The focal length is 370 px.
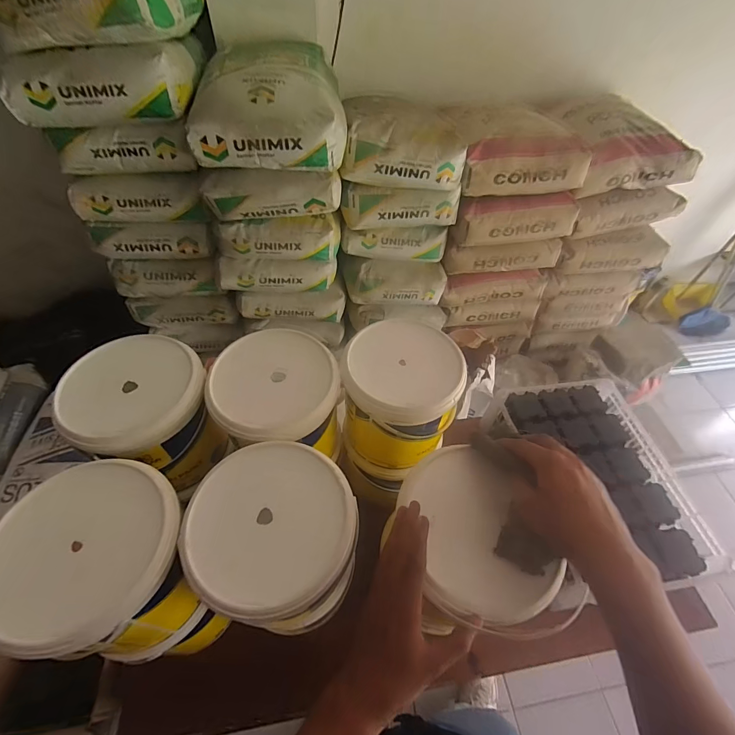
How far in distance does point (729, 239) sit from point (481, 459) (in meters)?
2.430

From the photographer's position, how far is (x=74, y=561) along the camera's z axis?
373 mm

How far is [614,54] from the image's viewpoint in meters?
1.441

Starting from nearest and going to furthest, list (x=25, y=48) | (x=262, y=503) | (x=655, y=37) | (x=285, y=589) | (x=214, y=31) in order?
(x=285, y=589)
(x=262, y=503)
(x=25, y=48)
(x=214, y=31)
(x=655, y=37)

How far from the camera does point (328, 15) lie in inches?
42.12

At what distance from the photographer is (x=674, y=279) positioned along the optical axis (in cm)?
216.3

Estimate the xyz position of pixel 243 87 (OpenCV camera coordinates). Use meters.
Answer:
(-0.276, -0.622, 0.819)

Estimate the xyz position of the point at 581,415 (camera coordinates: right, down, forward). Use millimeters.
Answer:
(440, 99, 755)

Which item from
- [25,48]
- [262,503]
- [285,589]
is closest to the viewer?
[285,589]

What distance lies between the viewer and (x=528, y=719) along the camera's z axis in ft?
3.569

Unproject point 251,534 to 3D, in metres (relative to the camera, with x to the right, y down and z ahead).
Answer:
(-0.125, 0.180, 0.397)

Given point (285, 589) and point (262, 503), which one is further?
point (262, 503)

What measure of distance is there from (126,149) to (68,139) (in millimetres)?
117

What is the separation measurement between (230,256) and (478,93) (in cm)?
134.9

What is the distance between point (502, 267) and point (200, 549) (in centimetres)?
122.7

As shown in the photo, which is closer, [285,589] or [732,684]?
[285,589]

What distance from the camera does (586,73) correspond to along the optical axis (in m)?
1.502

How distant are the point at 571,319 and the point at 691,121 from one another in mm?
1008

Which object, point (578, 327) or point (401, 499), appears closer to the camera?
point (401, 499)

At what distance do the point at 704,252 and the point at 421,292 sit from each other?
6.069ft

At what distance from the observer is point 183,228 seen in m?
1.049

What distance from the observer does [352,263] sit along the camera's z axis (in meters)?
1.200

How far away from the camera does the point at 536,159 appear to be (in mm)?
1071
